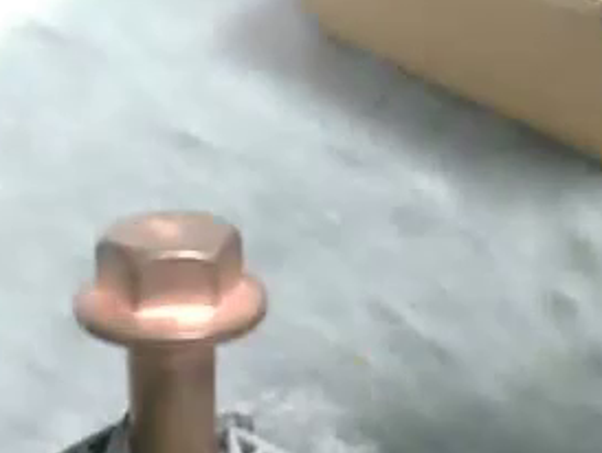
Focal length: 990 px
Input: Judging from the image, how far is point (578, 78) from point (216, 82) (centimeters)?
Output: Best guess: 14.5 centimeters.
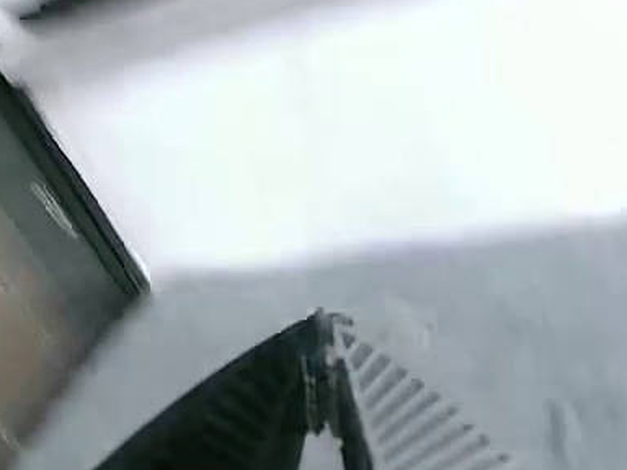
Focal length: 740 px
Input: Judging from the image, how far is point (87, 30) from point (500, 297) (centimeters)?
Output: Best guess: 35.6 centimeters.
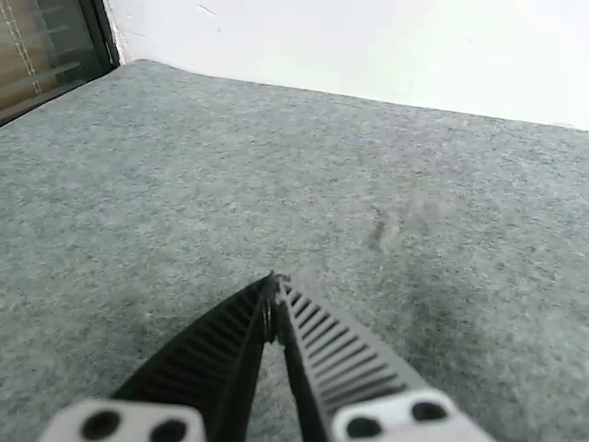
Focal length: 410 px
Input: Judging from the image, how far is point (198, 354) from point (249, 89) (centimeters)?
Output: Best guess: 42.3 centimeters.
